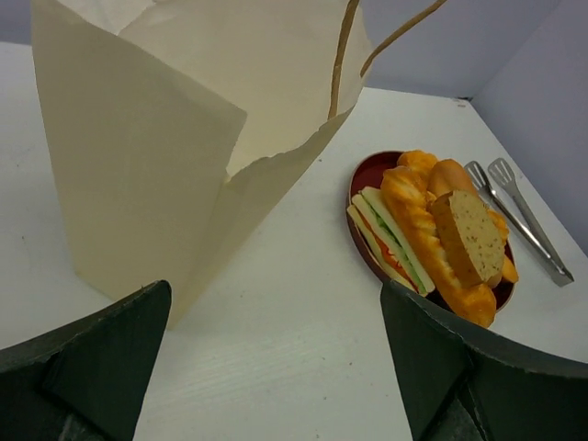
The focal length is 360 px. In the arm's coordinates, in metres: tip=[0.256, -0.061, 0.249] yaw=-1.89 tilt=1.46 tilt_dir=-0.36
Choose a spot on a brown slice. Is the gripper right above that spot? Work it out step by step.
Brown slice: pixel (469, 233)
Going straight down, the gripper lands at: (203, 389)
Offset right in the image ≈ 0.261 m
Offset up in the image ≈ 0.159 m
Image right, in the arm's axes = (cos(yaw), sin(yaw)) = (cos(-1.89), sin(-1.89)) = (-0.314, -0.949)
Image up, in the arm's axes = (-sin(yaw), cos(yaw)) = (0.949, -0.314)
Move = offset right × image right + offset up × image up = 0.261 × (-0.314, -0.949) + 0.159 × (0.949, -0.314) = (0.069, -0.298) m
Goal = tip + move = (0.256, -0.061) + (0.069, -0.298) = (0.325, -0.359) m
Length of the move = √(0.069² + (-0.298)²) = 0.306 m
Lined up (within 0.02 m)? 0.306 ≥ 0.02, so no
